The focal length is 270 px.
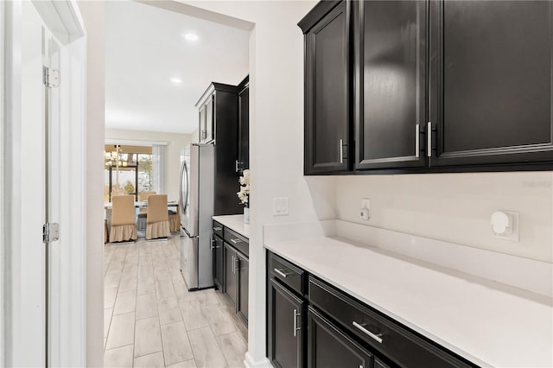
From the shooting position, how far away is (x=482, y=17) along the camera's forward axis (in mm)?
925

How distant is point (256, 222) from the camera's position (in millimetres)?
1830

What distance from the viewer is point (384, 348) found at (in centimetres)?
93

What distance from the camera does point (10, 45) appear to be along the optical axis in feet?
2.03

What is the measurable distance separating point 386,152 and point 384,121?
15 cm

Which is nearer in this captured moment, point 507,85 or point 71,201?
point 507,85

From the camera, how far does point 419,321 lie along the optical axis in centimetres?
82

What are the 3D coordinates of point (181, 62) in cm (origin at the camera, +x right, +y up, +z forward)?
(-112, 143, 323)

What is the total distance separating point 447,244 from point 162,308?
107 inches

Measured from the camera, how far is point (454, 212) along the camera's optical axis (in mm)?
1300

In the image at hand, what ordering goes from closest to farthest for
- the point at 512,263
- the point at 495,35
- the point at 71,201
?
1. the point at 495,35
2. the point at 512,263
3. the point at 71,201

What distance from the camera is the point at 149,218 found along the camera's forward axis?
5.79m

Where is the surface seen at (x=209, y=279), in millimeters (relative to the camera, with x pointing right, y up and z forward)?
(-820, -1169, 3352)

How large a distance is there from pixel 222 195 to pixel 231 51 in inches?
65.0

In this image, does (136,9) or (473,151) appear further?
(136,9)

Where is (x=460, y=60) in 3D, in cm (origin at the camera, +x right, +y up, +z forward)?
(66, 44, 98)

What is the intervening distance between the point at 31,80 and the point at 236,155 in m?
2.37

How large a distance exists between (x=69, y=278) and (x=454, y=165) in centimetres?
177

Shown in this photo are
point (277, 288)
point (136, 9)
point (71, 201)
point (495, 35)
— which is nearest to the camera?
point (495, 35)

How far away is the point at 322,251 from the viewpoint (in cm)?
161

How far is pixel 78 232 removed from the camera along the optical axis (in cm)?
135

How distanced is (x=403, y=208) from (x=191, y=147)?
2556 millimetres

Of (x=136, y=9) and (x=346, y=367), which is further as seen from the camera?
(x=136, y=9)
